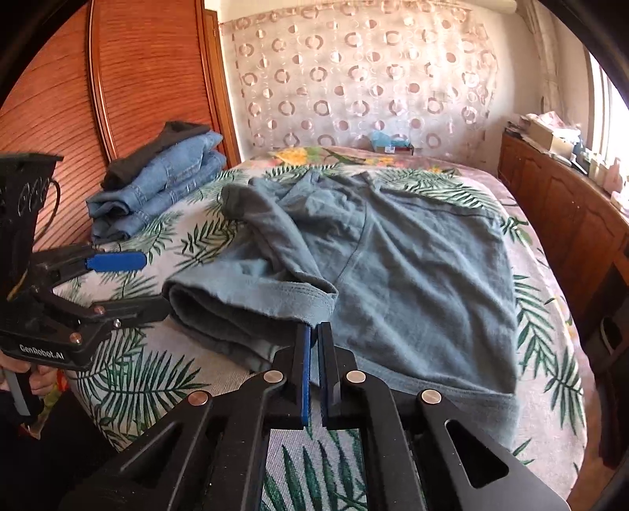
Depth of the spot at (449, 136) from the viewer? Roughly is fine. 1570 millimetres
Looking at this photo, what's the depth of the bed at (156, 377)? Roughly is fine. 153 millimetres
What's the range from the camera to the spot at (231, 90)? Roughly is fine. 1819 millimetres
